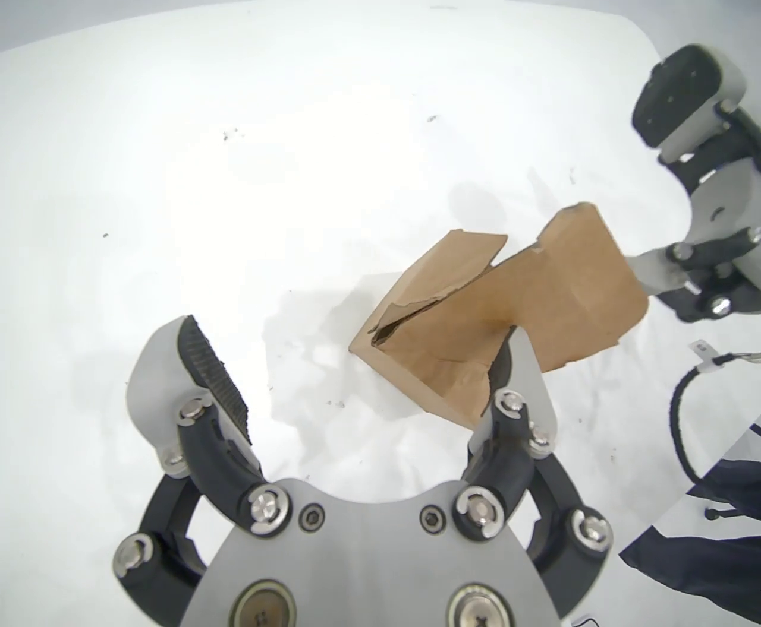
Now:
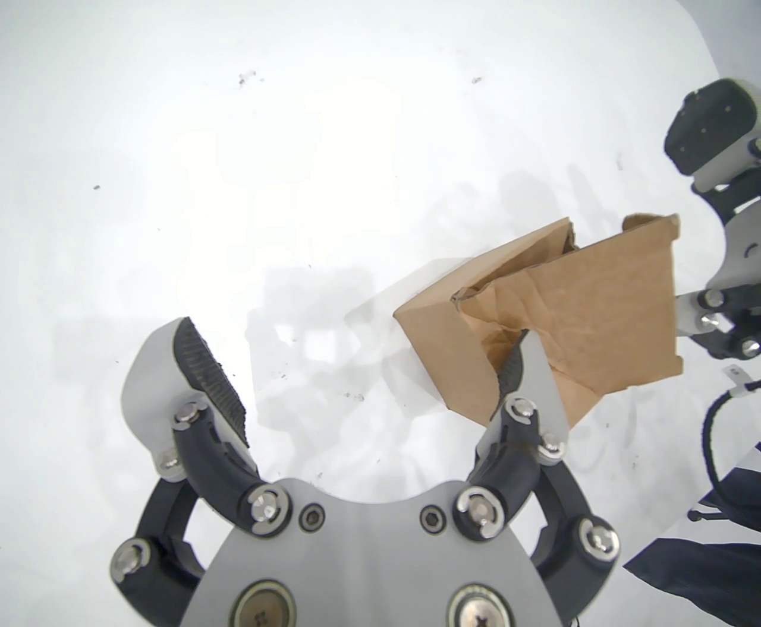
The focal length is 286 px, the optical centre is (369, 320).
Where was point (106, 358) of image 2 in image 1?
[113, 383]
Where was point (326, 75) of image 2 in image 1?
[296, 124]
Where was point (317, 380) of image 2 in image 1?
[301, 392]
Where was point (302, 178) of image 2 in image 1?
[279, 215]
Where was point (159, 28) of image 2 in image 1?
[147, 93]
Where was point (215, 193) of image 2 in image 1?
[203, 234]
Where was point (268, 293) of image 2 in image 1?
[253, 316]
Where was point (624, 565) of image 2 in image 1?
[614, 556]
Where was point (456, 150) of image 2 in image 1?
[415, 179]
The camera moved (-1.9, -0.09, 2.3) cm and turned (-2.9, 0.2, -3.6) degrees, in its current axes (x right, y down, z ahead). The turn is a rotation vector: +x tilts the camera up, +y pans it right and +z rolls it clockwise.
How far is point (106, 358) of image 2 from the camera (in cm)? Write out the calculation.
Same point in image 1: (113, 383)
Lens distortion: too large to triangulate
Estimated depth ≈ 15.2 cm
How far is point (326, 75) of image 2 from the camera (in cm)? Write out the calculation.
Same point in image 1: (296, 124)
Lens distortion: too large to triangulate
Estimated depth ≈ 18.8 cm
